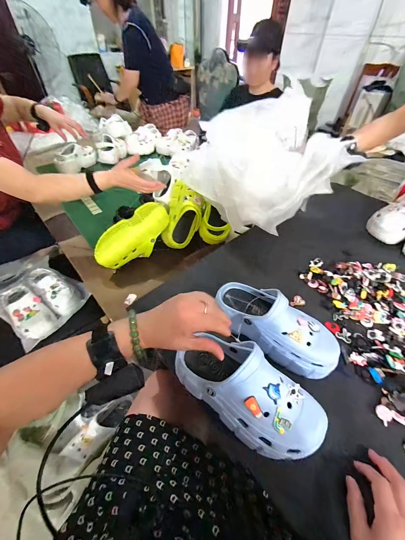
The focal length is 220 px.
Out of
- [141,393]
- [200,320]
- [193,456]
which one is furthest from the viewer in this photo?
[141,393]

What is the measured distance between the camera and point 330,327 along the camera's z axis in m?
0.494

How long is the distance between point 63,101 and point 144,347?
6.845 feet

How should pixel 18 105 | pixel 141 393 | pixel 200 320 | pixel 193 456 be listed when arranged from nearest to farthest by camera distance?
pixel 200 320 < pixel 193 456 < pixel 141 393 < pixel 18 105

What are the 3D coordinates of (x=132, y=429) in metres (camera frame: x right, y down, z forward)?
(-0.159, 0.364, 0.506)

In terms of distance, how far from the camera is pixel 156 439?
19.64 inches

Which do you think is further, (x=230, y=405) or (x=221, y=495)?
(x=221, y=495)

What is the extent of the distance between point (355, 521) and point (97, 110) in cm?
251.5

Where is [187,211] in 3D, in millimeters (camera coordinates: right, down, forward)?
(-49, -188, 718)

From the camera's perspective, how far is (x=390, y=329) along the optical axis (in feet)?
1.603

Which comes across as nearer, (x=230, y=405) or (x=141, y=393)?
(x=230, y=405)

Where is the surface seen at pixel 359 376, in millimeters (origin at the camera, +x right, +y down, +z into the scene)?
(301, 204, 425)

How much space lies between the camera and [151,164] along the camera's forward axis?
844 millimetres

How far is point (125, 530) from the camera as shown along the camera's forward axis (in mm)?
374

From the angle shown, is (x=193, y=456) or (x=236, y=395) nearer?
(x=236, y=395)

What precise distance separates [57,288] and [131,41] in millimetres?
1635

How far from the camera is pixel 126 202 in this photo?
3.319 feet

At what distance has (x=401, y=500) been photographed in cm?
28.1

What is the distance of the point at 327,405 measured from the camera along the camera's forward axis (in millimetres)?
454

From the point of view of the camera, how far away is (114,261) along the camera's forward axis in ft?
2.256

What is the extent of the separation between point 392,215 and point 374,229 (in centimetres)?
5.8

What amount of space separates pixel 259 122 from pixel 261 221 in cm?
26.8

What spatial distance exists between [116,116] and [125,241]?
1.136 m
